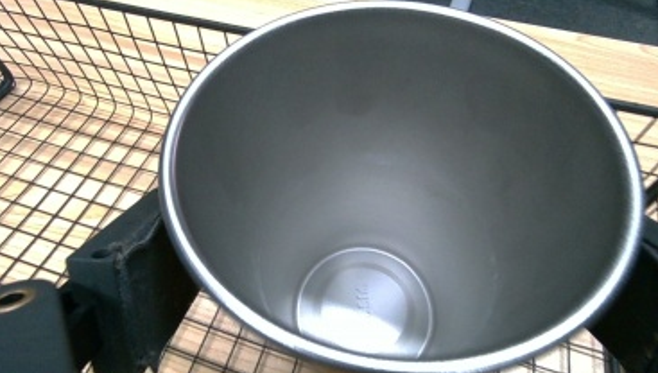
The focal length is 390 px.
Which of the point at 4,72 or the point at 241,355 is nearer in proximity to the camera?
the point at 241,355

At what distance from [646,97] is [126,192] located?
314 millimetres

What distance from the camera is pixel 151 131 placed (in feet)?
0.756

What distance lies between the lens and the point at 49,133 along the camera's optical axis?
23.1 cm

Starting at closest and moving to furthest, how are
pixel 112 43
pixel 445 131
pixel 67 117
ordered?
pixel 445 131 < pixel 67 117 < pixel 112 43

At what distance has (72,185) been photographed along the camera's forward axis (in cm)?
21.1

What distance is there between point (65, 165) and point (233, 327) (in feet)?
0.455

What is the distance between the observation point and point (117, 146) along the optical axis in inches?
8.89

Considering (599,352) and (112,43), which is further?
(112,43)

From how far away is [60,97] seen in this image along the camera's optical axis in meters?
0.250

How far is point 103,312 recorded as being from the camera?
6.4 centimetres

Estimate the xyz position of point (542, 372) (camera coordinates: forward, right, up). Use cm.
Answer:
(15.1, 8.4, -7.3)

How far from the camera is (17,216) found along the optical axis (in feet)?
0.659

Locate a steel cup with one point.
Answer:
(389, 185)

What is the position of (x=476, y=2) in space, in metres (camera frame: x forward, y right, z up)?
(1.428, 0.548, 0.685)

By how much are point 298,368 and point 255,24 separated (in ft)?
0.791

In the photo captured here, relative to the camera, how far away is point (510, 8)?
55.36 inches

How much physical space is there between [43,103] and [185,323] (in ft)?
0.585
